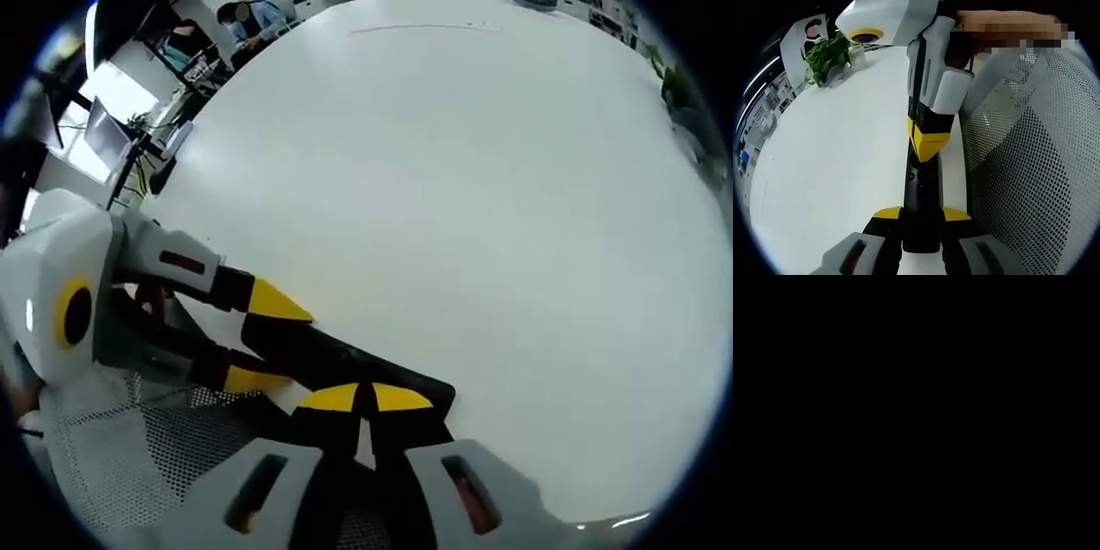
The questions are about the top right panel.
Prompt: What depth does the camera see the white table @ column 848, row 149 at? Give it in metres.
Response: Approximately 0.175 m.

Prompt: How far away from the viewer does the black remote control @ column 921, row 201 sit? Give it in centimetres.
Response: Depth: 10.7 cm.

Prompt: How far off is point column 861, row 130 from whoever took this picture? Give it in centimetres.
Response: Roughly 19.8 cm.

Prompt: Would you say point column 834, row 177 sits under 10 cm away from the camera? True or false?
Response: false

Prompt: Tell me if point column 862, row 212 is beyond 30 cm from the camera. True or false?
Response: false

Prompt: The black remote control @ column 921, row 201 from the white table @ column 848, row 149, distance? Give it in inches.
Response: Somewhere around 5.8 in.

